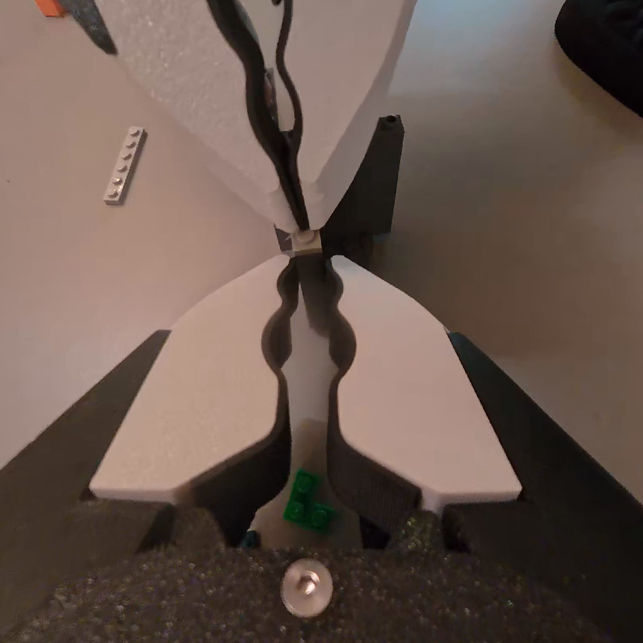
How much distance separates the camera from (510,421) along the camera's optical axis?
0.077 meters

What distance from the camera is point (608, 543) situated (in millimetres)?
61

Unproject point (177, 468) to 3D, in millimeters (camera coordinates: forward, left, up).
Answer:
(67, 22, -22)

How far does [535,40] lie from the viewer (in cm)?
23.3

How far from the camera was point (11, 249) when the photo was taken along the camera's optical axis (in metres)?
0.199

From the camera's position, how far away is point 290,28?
0.077m

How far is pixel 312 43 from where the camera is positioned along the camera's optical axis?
79 millimetres

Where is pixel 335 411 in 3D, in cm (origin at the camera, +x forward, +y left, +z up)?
(7.7, -0.2, -1.5)

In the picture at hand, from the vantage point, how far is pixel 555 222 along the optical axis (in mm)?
189

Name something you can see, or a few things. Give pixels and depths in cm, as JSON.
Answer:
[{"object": "pale table", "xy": [577, 334], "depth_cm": 17.0}, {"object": "loose grey strip", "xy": [124, 165], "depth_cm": 20.9}, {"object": "green L-shaped plate", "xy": [308, 505], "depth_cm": 15.0}]

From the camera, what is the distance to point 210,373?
8.3 cm
